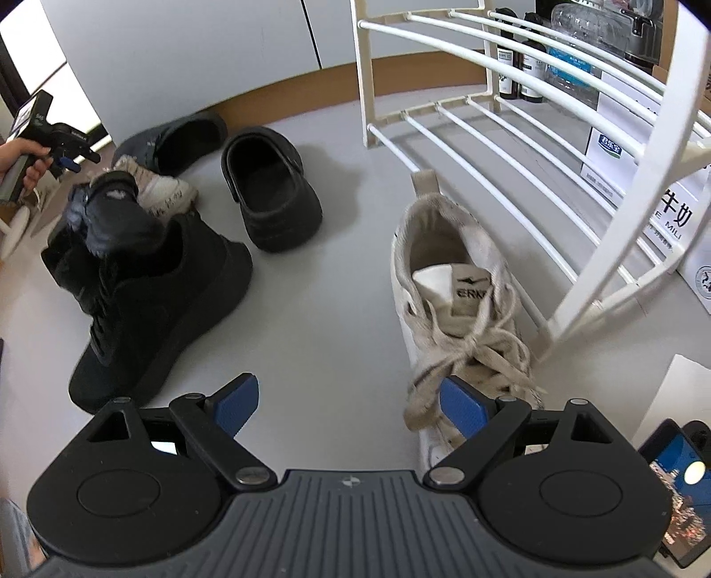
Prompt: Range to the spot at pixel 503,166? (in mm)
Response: 416 mm.

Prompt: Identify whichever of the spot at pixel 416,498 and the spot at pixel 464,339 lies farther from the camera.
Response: The spot at pixel 464,339.

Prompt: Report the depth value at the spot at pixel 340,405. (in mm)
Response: 280 mm.

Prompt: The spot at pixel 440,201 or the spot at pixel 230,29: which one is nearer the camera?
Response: The spot at pixel 440,201.

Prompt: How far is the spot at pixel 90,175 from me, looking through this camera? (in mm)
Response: 806 mm.

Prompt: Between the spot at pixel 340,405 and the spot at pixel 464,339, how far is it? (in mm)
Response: 144 mm.

